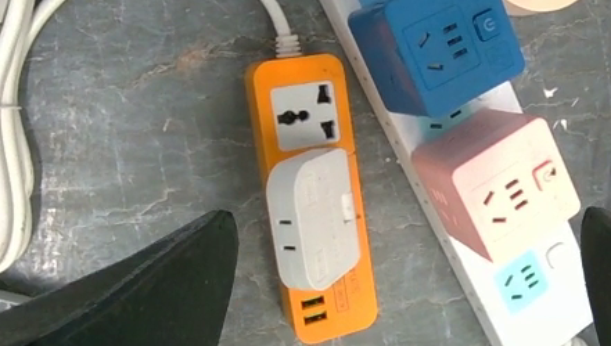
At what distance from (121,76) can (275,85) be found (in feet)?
0.264

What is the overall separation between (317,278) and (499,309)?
143mm

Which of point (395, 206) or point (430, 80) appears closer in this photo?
point (430, 80)

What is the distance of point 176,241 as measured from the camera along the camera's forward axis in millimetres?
125

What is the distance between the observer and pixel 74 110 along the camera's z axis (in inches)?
12.96

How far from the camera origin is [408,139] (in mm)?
339

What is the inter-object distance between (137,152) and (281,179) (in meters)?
0.096

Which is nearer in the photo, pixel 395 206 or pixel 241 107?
pixel 241 107

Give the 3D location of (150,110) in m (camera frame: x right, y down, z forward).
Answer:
(-0.080, -0.034, 0.336)

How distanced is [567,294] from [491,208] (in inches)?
5.35

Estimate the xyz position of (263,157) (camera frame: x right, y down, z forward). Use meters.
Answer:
(-0.020, -0.009, 0.324)

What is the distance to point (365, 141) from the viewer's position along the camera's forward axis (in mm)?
364

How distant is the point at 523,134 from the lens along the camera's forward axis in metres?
0.286

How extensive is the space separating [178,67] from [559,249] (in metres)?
0.258

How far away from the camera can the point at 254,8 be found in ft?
1.111

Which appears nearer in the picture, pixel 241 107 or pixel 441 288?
pixel 241 107

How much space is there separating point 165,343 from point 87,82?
24.4cm

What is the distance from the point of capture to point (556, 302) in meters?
0.378

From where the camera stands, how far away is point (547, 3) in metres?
0.344

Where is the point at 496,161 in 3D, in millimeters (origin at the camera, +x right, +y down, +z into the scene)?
(95, -6, 286)

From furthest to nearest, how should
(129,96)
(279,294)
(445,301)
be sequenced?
(445,301), (279,294), (129,96)

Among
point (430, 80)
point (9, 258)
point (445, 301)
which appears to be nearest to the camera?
point (430, 80)

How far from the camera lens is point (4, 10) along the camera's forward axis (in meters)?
0.292
